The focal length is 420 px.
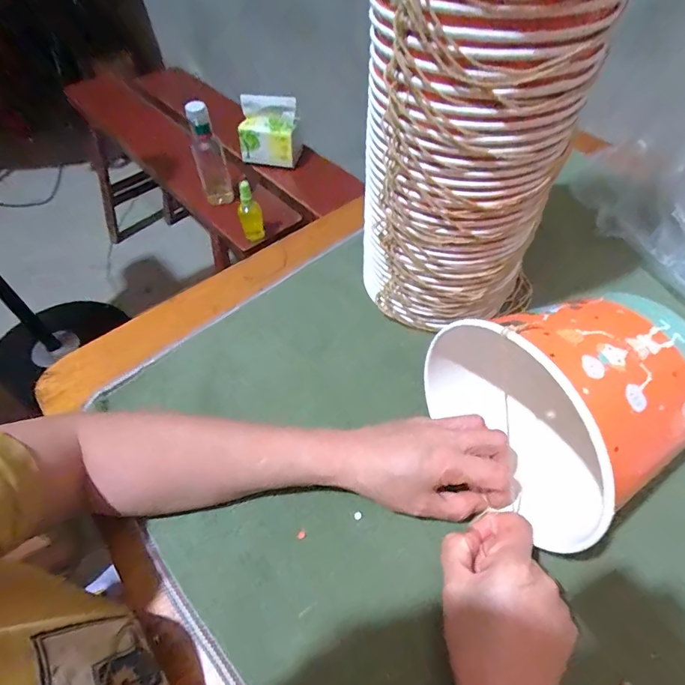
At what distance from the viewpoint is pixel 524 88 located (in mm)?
268

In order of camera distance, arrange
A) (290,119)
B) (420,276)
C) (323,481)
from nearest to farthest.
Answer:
(323,481)
(420,276)
(290,119)

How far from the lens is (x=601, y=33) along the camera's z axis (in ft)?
0.86

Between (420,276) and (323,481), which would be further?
(420,276)

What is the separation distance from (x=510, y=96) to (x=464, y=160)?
0.05 metres

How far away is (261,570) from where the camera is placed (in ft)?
1.05

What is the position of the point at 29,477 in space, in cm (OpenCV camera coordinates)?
(-20.0, 8.7, 27.2)

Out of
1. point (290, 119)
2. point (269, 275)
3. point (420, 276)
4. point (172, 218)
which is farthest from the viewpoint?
point (172, 218)

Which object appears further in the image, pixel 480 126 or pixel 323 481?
pixel 323 481

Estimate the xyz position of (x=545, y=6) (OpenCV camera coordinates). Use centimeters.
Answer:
(11.6, -19.3, 24.4)

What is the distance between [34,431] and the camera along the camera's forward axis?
0.988 ft

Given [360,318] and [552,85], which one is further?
[360,318]

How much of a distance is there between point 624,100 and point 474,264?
420 mm

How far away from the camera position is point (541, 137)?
300mm

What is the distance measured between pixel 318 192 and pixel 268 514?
914mm

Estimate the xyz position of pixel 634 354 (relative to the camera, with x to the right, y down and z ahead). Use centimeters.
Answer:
(18.2, 0.7, 26.4)

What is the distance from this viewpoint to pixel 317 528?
13.28 inches

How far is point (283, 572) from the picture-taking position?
0.32 m

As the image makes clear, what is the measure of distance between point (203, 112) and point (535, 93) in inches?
28.66

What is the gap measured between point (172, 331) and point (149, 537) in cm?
22.5

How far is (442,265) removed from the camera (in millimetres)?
387

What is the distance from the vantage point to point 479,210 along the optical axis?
1.113 ft

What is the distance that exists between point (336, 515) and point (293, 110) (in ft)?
3.14
